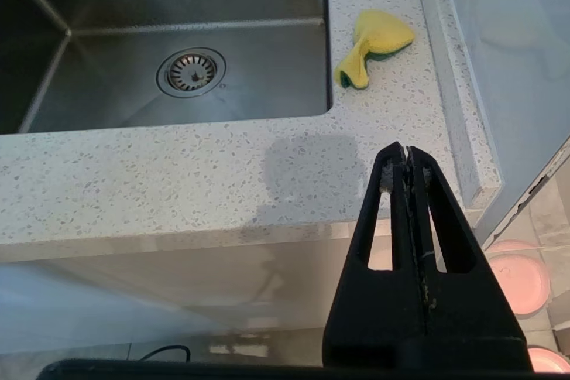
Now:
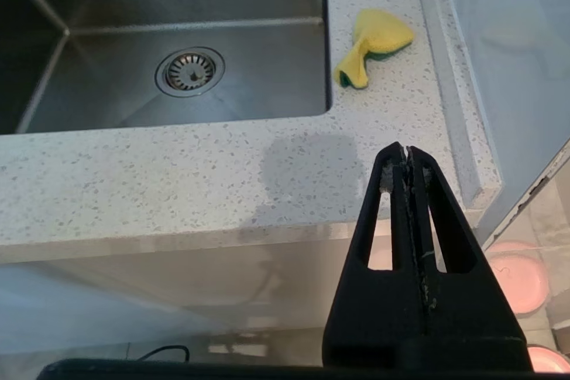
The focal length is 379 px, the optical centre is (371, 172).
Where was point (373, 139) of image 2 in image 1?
[373, 138]
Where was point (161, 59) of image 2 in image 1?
[162, 60]
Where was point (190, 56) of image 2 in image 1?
[191, 57]
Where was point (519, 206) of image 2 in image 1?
[519, 205]
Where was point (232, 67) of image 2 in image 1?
[233, 67]
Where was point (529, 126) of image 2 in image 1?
[529, 125]
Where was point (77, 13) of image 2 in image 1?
[79, 14]
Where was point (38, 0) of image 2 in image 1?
[41, 1]
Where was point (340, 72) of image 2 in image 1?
[340, 73]
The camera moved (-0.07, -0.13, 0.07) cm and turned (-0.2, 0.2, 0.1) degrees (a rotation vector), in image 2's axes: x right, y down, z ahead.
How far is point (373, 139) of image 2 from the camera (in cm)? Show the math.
Match in image 1: (373, 138)
Lens distortion: small
Corrected for the turn = (373, 138) rotated by (0.2, -0.2, -0.1) degrees = (372, 137)
Parallax in y = 137 - 139 = -2 px, too small to triangulate
Estimated depth ~ 32.9 cm
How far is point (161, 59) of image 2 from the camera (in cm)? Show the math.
Match in image 1: (162, 60)
Lens distortion: small
Corrected for the turn = (162, 60) rotated by (0.2, -0.2, -0.1) degrees = (160, 59)
Parallax in x = 160 - 161 = -1 px, too small to triangulate
Estimated depth ~ 65.0 cm
